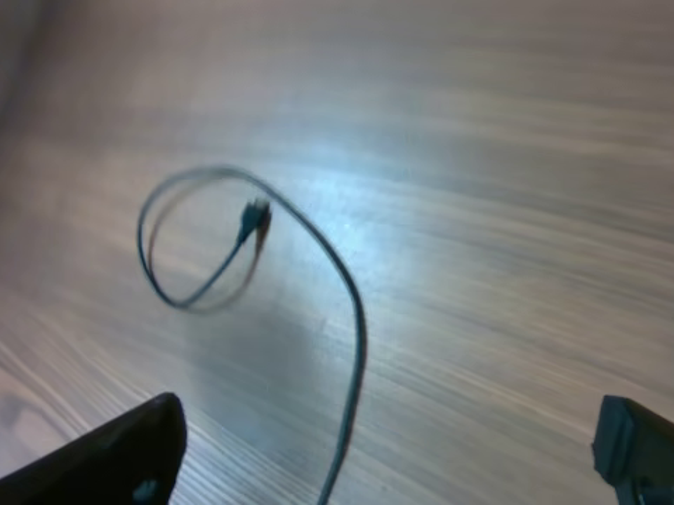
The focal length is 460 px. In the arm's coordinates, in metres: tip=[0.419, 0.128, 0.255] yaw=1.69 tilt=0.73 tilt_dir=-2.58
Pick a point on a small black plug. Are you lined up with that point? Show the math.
Small black plug: at (256, 212)
Spot straight below the gripper: (529, 372)
Offset right in the picture: about -0.265 m
Offset up in the picture: about 0.156 m
Picture right, in the arm's axes = (cos(yaw), sin(yaw)) = (cos(1.69), sin(1.69)) = (-0.119, 0.993)
Picture up, in the arm's axes = (-sin(yaw), cos(yaw)) = (-0.993, -0.119)
Move = offset right * picture right + offset up * picture up = -0.265 * (-0.119, 0.993) + 0.156 * (-0.993, -0.119) = (-0.123, -0.282) m
Goal = tip + move = (0.419, 0.128) + (-0.123, -0.282) = (0.296, -0.154) m
Distance to move = sqrt((-0.123)^2 + (-0.282)^2) = 0.308 m
Lined up (within 0.02 m)? 0.308 >= 0.02, so no
